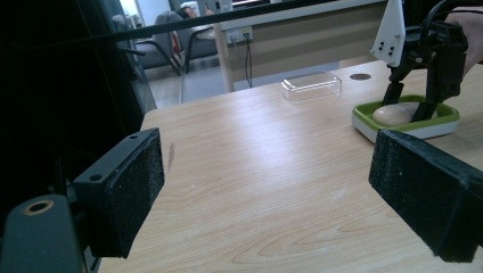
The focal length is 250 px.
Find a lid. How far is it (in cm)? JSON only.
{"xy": [311, 85], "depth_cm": 57.1}
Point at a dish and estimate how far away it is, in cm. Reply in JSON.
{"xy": [406, 122], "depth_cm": 35.8}
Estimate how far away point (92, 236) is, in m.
0.067
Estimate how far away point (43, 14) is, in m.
1.116
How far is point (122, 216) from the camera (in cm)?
7.0
